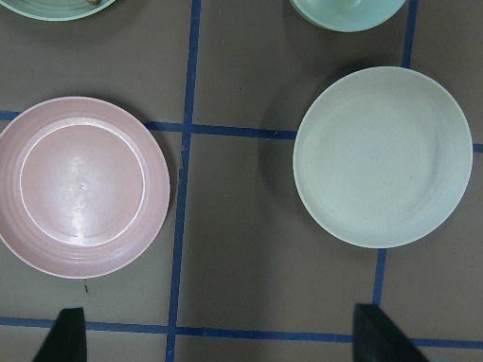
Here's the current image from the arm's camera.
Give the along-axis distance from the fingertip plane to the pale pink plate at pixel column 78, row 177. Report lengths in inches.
Looks like 13.6 inches.
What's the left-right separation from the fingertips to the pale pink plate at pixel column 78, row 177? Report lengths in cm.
Close to 13.5 centimetres left.
